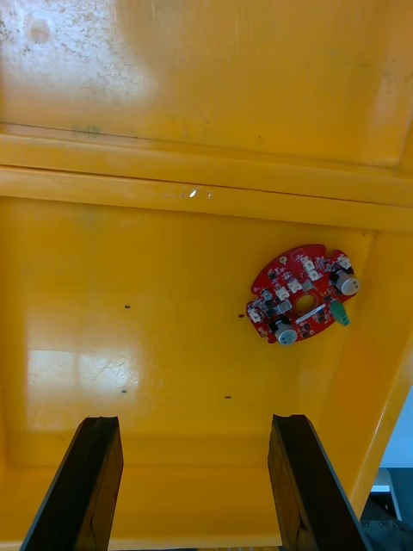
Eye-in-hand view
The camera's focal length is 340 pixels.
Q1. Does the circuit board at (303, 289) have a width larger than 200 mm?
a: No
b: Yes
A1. a

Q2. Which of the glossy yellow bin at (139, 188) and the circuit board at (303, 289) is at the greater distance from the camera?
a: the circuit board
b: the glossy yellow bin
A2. a

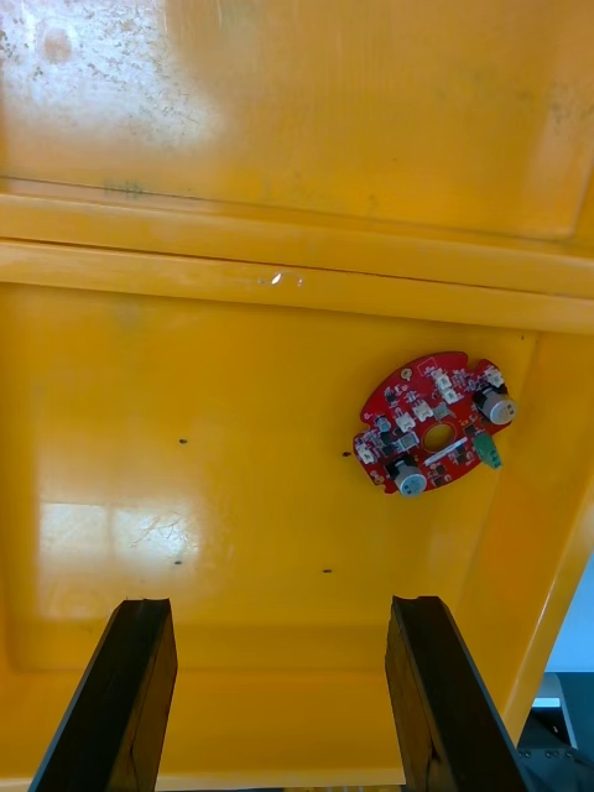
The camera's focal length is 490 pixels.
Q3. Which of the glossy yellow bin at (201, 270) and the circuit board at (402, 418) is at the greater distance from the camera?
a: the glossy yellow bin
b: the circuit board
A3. b

